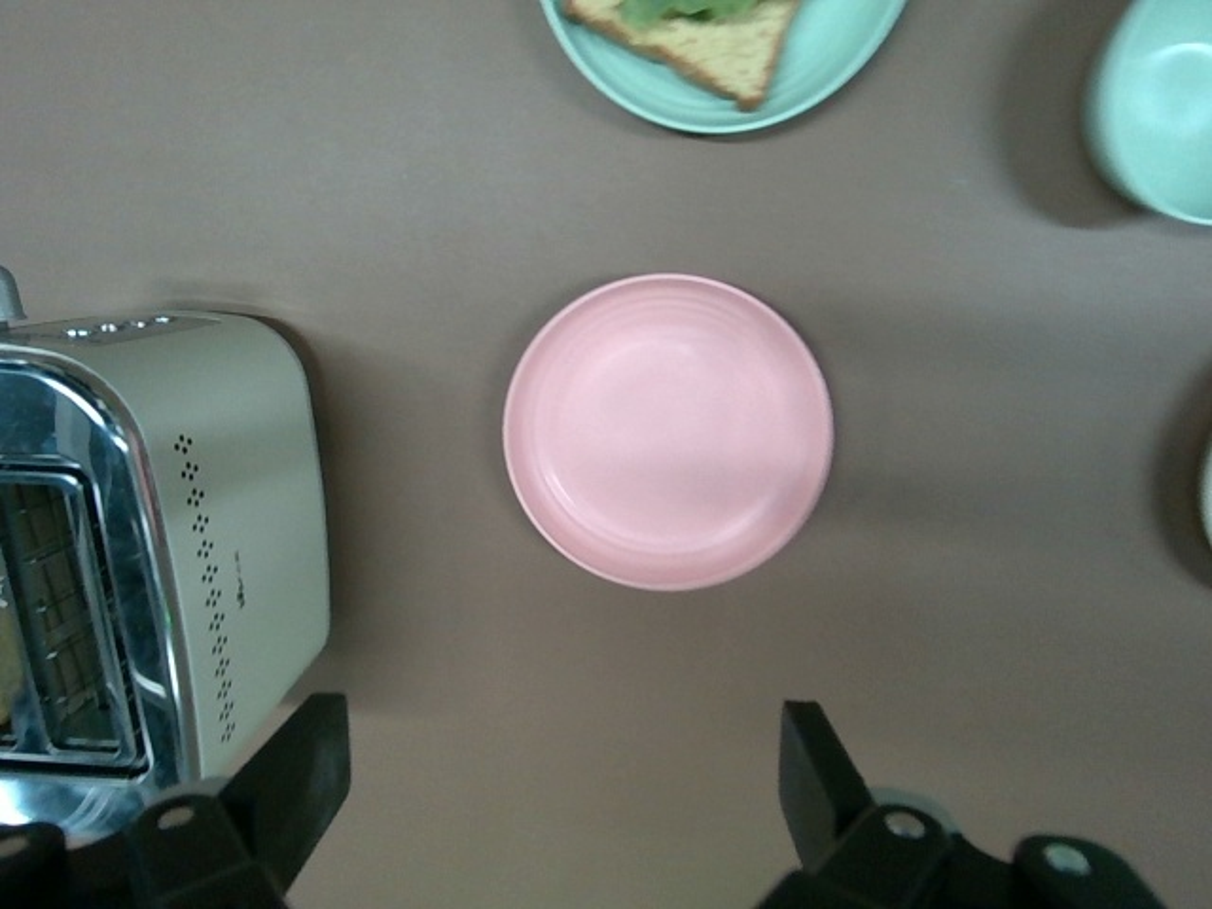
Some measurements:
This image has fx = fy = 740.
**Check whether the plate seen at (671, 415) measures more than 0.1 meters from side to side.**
Yes

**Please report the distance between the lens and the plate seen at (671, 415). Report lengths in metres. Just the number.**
0.465

